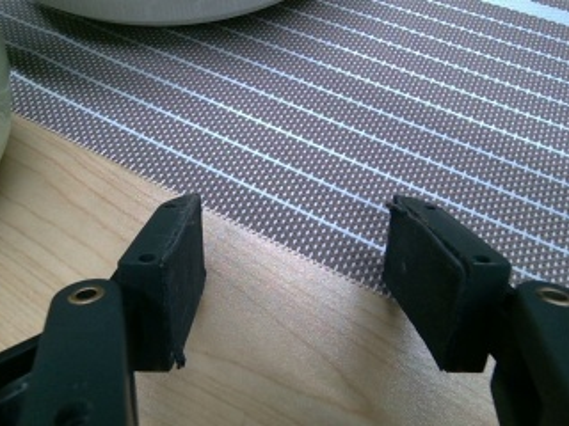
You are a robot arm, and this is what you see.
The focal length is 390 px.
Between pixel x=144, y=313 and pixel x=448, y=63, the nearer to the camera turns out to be pixel x=144, y=313.
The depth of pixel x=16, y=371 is 6.0 cm.
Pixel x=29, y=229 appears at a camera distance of 11.0 cm.
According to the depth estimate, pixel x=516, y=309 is 6.5 cm from the camera.
